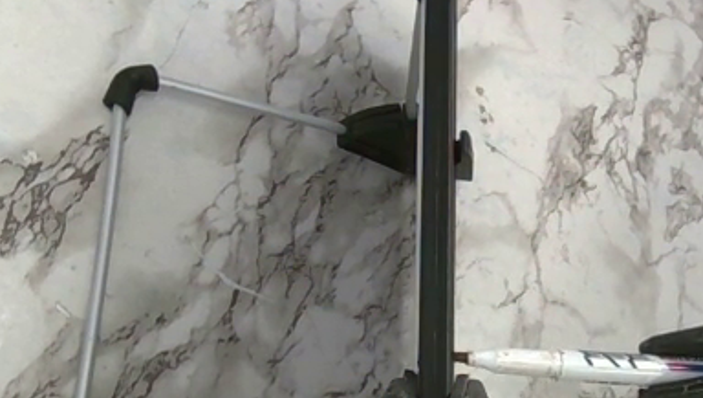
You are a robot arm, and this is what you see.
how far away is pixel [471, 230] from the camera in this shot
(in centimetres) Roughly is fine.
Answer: 41 cm
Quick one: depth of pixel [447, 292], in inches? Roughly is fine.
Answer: 5 in
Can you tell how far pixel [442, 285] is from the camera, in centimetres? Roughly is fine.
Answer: 14 cm
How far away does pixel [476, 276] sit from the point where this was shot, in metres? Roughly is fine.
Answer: 0.40 m
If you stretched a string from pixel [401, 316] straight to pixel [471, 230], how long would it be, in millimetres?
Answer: 70 mm
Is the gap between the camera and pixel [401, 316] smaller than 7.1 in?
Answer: Nope
